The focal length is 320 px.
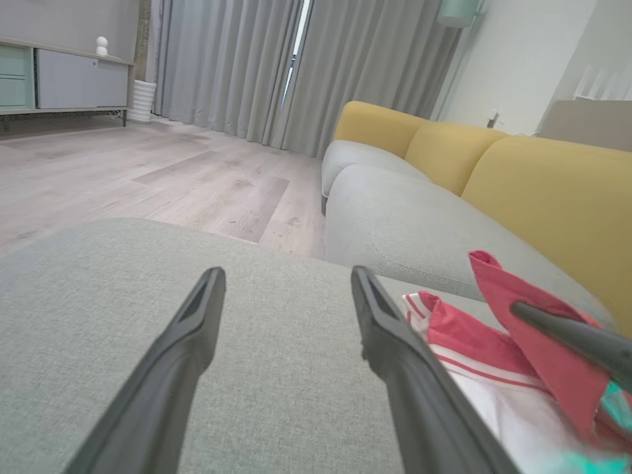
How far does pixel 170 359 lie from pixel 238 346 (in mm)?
189

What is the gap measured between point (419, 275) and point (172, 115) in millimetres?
3670

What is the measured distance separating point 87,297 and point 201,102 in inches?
146.10

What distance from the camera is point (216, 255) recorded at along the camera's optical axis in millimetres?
382

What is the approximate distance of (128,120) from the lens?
2794 millimetres

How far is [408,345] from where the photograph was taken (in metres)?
0.075

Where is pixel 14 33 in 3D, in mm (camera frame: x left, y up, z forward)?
(1764, 1206, 1702)

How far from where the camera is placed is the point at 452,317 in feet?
0.956

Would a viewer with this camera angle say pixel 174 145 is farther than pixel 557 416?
Yes

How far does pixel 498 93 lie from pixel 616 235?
175.5 cm

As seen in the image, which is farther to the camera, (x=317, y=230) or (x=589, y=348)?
(x=317, y=230)

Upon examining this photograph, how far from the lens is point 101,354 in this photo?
203mm

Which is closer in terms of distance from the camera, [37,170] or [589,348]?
[589,348]

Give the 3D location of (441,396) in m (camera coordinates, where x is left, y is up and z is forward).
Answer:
(-0.025, -0.032, 0.064)

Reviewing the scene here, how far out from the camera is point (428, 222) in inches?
32.61

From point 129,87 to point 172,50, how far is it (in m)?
1.111

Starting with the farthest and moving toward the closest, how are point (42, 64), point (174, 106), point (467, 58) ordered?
point (174, 106), point (467, 58), point (42, 64)

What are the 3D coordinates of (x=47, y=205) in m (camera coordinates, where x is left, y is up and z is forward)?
(0.971, 0.116, 1.071)

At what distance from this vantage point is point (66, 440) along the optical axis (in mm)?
150

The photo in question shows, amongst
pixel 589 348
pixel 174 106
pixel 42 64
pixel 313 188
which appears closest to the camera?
pixel 589 348

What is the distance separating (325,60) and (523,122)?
6.995ft

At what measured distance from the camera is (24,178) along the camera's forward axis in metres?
1.210

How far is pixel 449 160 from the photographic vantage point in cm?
187.6
